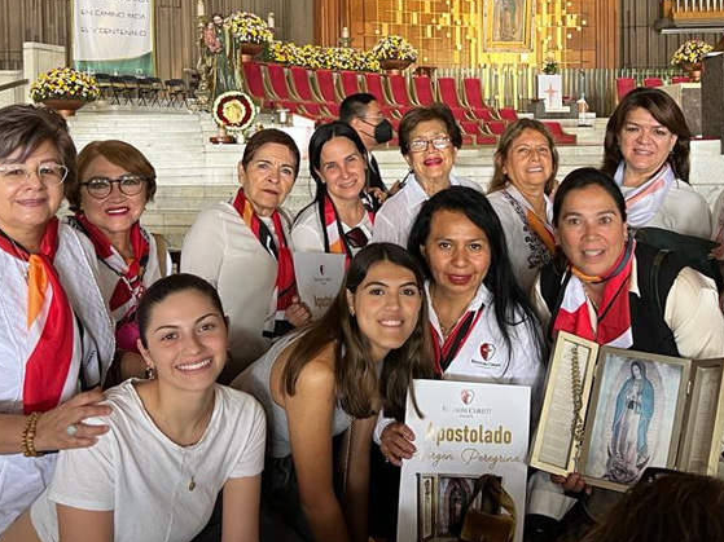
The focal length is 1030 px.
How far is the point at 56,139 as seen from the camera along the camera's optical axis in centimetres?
224

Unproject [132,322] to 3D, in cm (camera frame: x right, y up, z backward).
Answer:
(-65, -15, -295)

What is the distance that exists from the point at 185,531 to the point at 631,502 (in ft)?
4.43

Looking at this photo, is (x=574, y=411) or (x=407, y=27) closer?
(x=574, y=411)

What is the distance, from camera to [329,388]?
8.28 feet

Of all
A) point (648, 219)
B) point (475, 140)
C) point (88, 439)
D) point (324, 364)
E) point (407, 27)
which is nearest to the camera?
point (88, 439)

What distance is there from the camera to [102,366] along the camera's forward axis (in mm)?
2554

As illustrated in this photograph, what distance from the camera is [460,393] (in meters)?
2.58

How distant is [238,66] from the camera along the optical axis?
11.1m

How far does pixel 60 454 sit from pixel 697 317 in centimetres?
158

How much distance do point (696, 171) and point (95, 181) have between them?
157 inches

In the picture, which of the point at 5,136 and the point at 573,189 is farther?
the point at 573,189

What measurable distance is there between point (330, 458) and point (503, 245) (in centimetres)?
77

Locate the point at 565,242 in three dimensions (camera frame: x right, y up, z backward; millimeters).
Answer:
(541, 76, -2713)

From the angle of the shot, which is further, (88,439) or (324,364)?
(324,364)

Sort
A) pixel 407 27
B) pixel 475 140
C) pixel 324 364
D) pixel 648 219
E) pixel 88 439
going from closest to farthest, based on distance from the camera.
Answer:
1. pixel 88 439
2. pixel 324 364
3. pixel 648 219
4. pixel 475 140
5. pixel 407 27

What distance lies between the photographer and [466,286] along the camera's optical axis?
2.77 metres

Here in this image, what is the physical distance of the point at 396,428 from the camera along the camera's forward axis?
8.66ft

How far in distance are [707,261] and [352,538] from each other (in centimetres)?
135

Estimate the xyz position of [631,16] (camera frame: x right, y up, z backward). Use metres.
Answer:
(4.35, 4.12, -16.41)

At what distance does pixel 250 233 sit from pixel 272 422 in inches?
37.2

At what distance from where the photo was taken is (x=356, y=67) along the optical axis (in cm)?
1316

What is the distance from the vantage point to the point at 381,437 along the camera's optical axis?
270 cm
